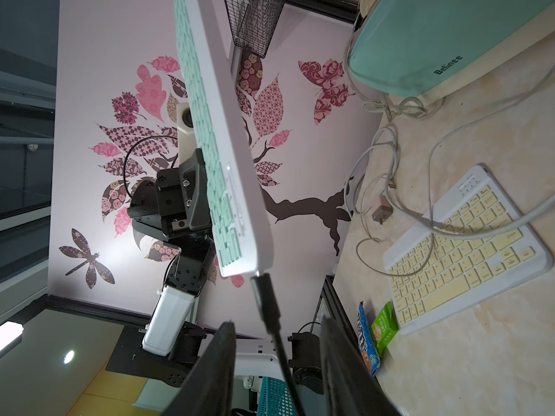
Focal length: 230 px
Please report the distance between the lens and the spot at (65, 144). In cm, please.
68.3 centimeters
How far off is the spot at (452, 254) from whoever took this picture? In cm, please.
34.3 centimeters
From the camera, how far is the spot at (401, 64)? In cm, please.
36.9 centimeters
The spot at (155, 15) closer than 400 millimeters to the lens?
No
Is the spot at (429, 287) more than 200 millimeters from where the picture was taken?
Yes
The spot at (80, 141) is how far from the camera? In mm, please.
684 millimeters
